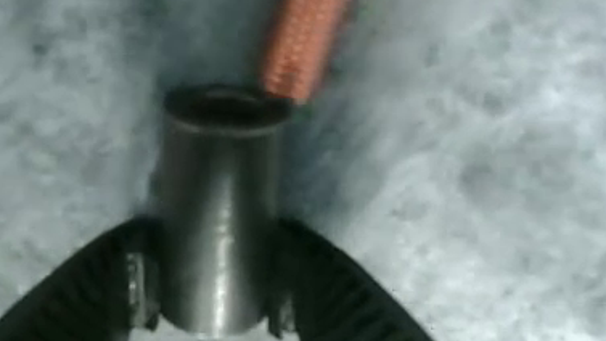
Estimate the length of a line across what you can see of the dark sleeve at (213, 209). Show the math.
Physical size ≈ 3.6 cm
Edges: (196, 333), (230, 86)
Size in the image = √((230 − 196)² + (333 − 86)²) = 249 px
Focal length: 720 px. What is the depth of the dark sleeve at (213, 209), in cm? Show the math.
Depth = focal length × physical size / size in the image = 720 × 3.6 / 249 = 10.4 cm
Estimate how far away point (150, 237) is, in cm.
11.0
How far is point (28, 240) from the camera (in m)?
0.115
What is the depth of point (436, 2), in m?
0.099
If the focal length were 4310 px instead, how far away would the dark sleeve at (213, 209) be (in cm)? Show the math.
Depth = focal length × physical size / size in the image = 4310 × 3.6 / 249 = 62.3 cm
